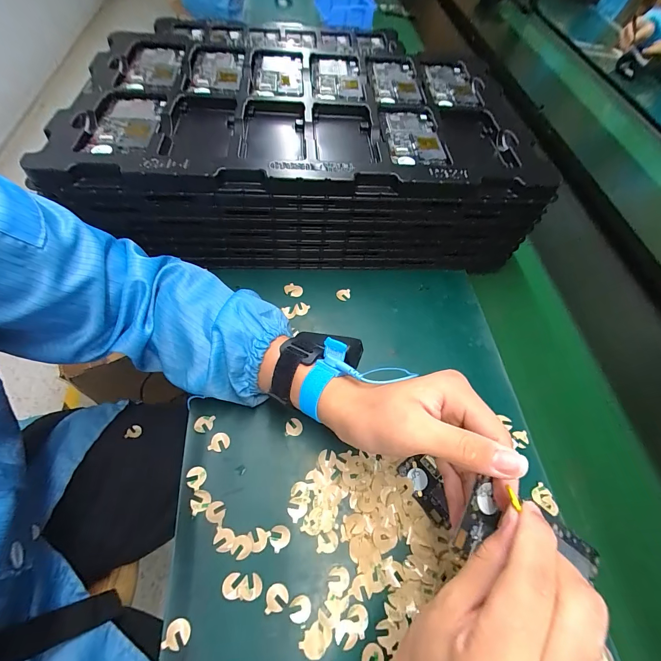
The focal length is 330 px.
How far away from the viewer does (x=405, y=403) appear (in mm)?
226

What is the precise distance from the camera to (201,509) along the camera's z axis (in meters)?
0.290

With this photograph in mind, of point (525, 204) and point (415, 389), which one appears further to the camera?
point (525, 204)

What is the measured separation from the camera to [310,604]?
0.866ft

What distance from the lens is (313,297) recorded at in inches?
16.28

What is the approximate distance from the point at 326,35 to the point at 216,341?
54.3 centimetres

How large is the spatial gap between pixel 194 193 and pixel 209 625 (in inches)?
14.53

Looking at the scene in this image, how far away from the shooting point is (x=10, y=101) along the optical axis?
423 millimetres

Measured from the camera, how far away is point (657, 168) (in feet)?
2.839

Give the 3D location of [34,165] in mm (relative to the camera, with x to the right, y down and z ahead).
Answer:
(-259, -144, 286)

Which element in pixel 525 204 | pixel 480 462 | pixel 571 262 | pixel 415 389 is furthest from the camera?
pixel 571 262

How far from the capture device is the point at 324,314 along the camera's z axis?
16.00 inches

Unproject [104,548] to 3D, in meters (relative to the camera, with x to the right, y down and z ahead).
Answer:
(-0.286, 0.276, 0.414)

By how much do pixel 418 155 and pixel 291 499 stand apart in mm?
377

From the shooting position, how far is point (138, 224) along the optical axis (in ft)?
1.132

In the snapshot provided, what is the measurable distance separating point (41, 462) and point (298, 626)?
0.361 m

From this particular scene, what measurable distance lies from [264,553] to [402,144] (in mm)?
434

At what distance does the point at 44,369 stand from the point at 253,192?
3.126 ft

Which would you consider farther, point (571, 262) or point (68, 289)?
point (571, 262)

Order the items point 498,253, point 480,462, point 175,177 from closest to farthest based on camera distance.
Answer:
point 480,462 → point 175,177 → point 498,253

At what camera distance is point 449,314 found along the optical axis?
0.414m

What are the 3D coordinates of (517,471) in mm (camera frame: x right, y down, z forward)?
(108, 82, 189)

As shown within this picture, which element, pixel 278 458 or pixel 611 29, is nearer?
pixel 278 458
